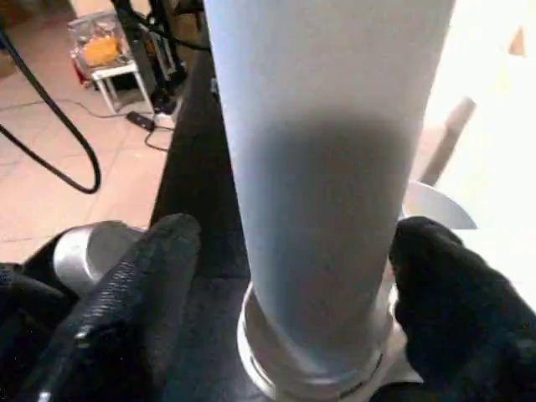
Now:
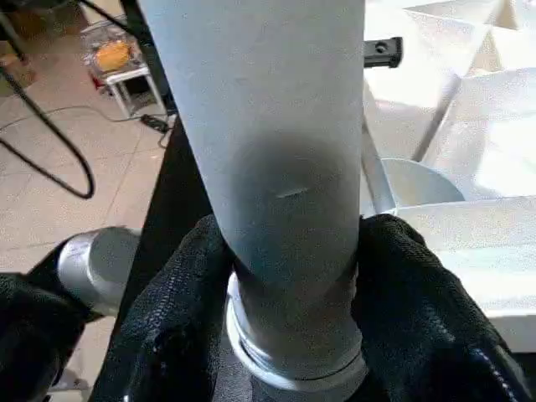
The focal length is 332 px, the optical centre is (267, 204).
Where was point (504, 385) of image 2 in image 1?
on the gripper
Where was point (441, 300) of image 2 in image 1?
on the gripper
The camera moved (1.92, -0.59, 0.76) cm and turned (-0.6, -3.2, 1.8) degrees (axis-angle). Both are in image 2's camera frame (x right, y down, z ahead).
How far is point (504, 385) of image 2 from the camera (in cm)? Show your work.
In image 1: it moves with the camera, so can't triangulate
Depth ≈ 5.3 cm
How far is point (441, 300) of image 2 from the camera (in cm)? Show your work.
In image 1: it moves with the camera, so can't triangulate
Depth ≈ 6.9 cm
